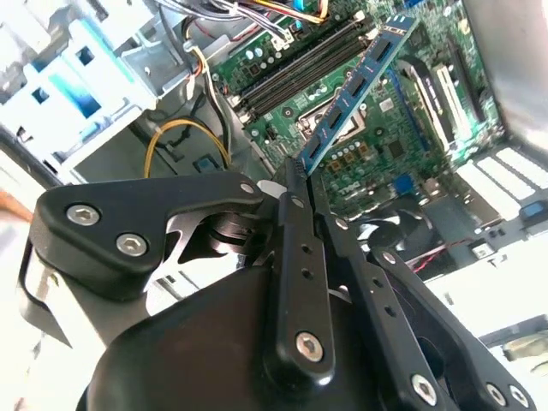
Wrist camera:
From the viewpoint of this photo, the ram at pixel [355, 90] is 15.8 centimetres away.
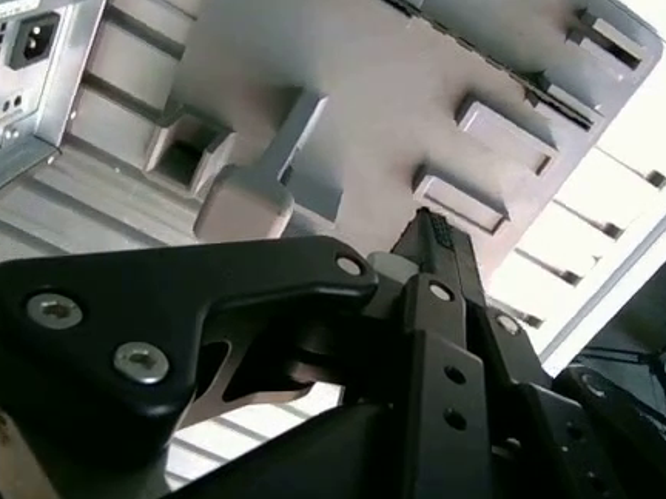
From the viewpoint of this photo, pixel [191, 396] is 7.8 centimetres away.
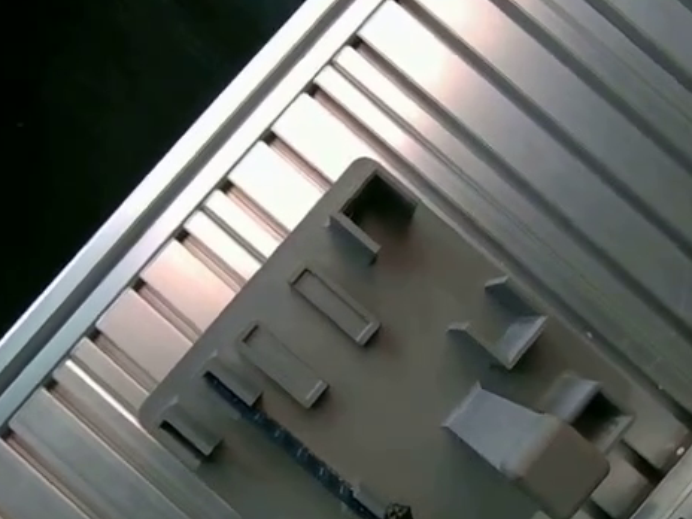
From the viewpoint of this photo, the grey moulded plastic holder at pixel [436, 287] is 34.9 centimetres away.
